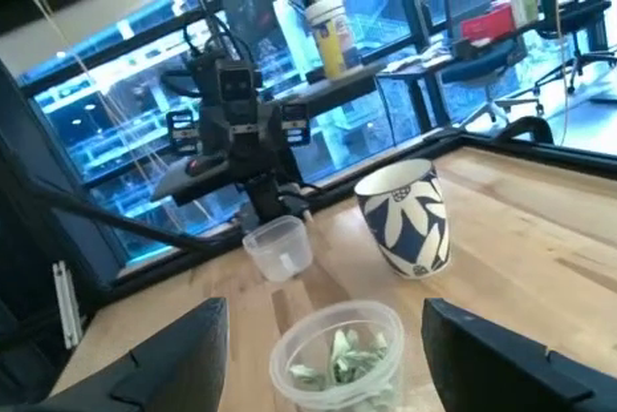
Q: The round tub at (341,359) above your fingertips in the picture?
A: no
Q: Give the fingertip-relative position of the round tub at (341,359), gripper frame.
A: right: 1.2 inches, then down: 5.6 inches, then forward: 7.0 inches
